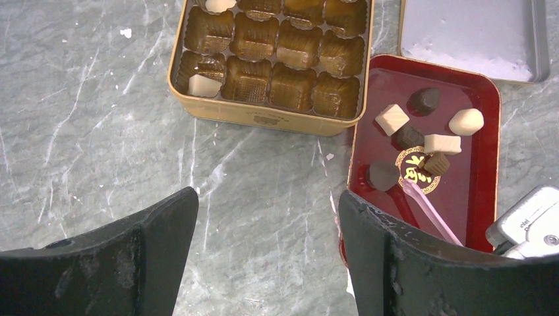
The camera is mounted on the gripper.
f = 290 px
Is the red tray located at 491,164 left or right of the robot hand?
Looks like right.
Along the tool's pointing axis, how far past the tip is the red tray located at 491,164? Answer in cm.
About 11.7 centimeters.
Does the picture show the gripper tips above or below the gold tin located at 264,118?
The gripper tips appear below the gold tin located at 264,118 in the picture.
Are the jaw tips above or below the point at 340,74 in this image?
The jaw tips appear below the point at 340,74 in the image.
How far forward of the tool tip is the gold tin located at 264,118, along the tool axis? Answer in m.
About 0.127 meters, forward only.
